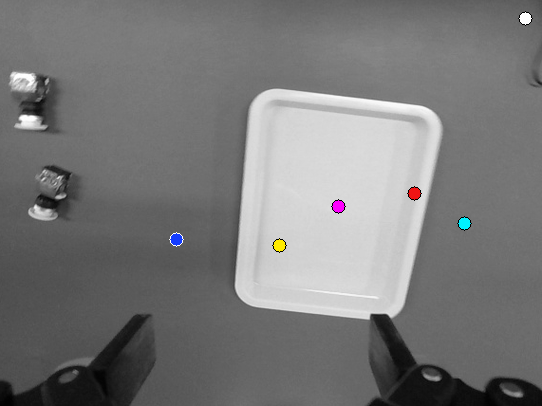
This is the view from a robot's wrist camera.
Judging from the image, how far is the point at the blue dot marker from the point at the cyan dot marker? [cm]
45.1 cm
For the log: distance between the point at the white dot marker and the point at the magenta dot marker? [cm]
35.7 cm
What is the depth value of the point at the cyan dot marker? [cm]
55.7 cm
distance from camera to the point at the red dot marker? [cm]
53.0 cm
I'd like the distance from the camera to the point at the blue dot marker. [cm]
59.0 cm
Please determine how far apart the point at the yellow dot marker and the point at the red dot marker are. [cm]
21.8 cm
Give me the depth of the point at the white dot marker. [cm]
47.8 cm
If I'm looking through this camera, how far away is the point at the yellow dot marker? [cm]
58.1 cm
